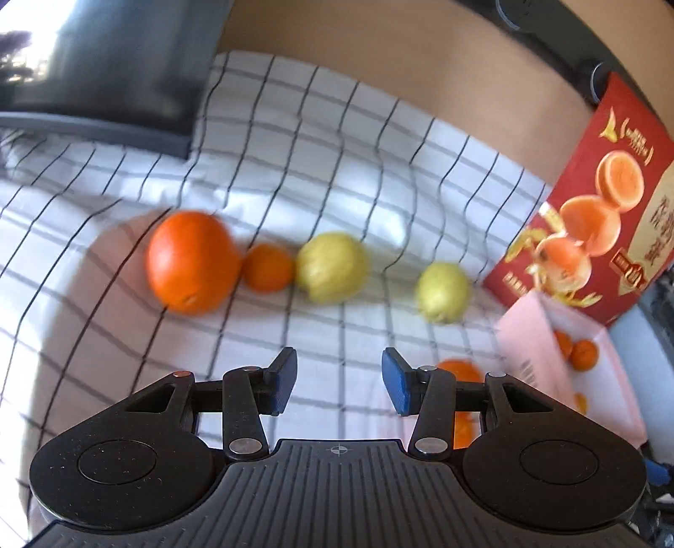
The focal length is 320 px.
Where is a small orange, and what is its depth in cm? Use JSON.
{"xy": [268, 265], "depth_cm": 24.5}
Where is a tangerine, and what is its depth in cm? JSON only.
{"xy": [590, 221], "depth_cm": 28.2}
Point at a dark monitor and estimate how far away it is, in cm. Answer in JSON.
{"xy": [110, 71], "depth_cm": 15.0}
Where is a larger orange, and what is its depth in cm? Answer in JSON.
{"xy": [193, 259], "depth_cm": 18.3}
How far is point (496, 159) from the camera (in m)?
0.334
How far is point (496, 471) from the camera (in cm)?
4.8
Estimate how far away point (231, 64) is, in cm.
26.0
